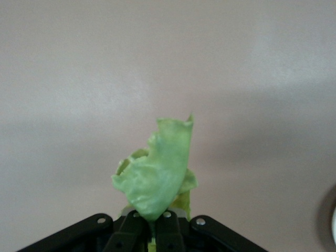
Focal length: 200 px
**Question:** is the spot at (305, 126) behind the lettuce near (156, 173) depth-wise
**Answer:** Yep

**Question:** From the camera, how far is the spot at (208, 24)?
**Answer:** 33.2 centimetres

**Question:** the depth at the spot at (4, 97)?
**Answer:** 36.7 centimetres

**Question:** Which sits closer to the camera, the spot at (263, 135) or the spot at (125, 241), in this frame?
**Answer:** The spot at (125, 241)

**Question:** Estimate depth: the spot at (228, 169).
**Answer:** 36.7 centimetres

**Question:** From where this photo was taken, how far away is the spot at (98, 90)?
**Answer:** 35.7 centimetres

